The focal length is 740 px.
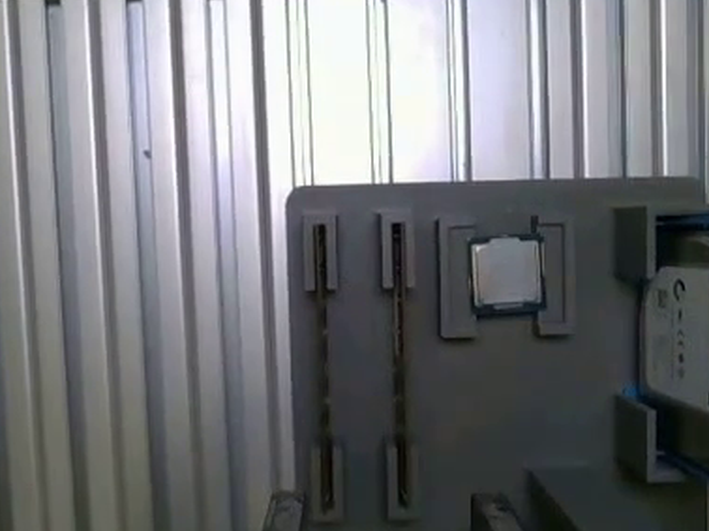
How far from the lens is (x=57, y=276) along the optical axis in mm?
366

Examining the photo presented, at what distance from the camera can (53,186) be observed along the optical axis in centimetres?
36.5

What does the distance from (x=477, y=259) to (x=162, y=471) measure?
0.19 metres

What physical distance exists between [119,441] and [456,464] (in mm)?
170

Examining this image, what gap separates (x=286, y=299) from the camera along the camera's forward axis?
0.37m

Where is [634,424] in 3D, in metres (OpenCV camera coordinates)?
(0.131, 0.075, 0.347)

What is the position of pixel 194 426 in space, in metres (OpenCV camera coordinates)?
(-0.081, 0.081, 0.370)

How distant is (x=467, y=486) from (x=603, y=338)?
100 mm

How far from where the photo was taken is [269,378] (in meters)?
0.37

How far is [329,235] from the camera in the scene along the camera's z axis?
0.34m

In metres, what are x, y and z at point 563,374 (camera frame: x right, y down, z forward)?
(0.104, 0.054, 0.369)

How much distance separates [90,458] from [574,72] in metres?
0.31

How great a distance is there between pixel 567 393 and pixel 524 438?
0.03 meters

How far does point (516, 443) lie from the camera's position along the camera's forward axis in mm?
369

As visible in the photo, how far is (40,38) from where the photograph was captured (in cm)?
36.4

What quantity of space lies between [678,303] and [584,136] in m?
0.10

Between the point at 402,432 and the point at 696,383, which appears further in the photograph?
the point at 402,432

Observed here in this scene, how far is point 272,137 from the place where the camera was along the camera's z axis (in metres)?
0.37

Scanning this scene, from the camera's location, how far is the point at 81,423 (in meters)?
0.37

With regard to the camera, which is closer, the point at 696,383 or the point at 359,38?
the point at 696,383

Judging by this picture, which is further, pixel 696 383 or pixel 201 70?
pixel 201 70
